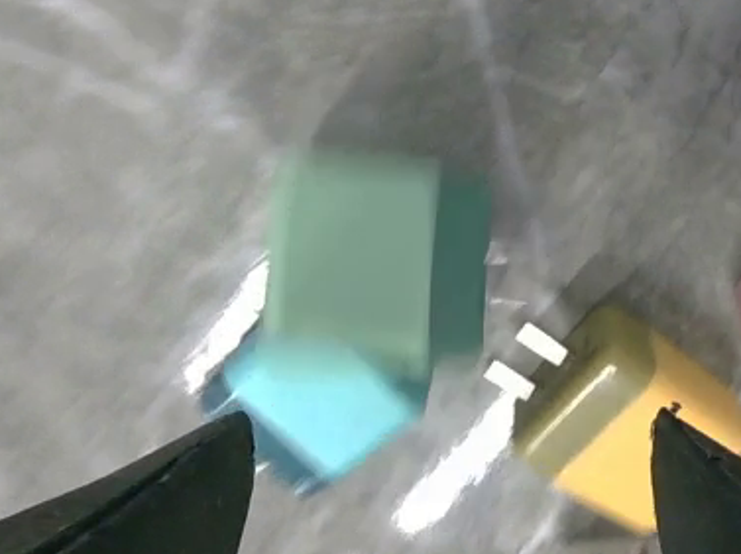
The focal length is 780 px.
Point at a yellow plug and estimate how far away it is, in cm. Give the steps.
Location: (588, 407)
Endpoints: (556, 484), (669, 342)
Span in pixels = √((669 - 556)² + (484 - 342)²) = 181 px
Actual span ≈ 4.4 cm
Distance = focal length · actual span / span in pixels = 780 · 4.4 / 181 = 19.0 cm
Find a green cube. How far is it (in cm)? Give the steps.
Location: (378, 236)
Endpoints: (269, 254), (485, 272)
Span in pixels = √((485 - 269)² + (272 - 254)²) = 217 px
Actual span ≈ 4.5 cm
Distance = focal length · actual span / span in pixels = 780 · 4.5 / 217 = 16.2 cm
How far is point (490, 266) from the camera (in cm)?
19.5
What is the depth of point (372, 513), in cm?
23.8
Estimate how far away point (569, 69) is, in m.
0.170
